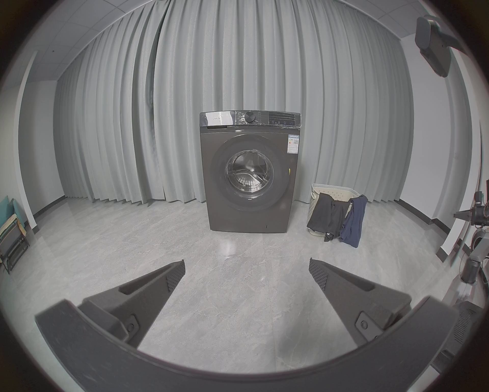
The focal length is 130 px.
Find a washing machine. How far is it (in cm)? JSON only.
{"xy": [250, 149], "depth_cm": 71.9}
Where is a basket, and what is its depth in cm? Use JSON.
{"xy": [342, 194], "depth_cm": 96.6}
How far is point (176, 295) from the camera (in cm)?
51.8
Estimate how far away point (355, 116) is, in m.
1.06
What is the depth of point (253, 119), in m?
0.66
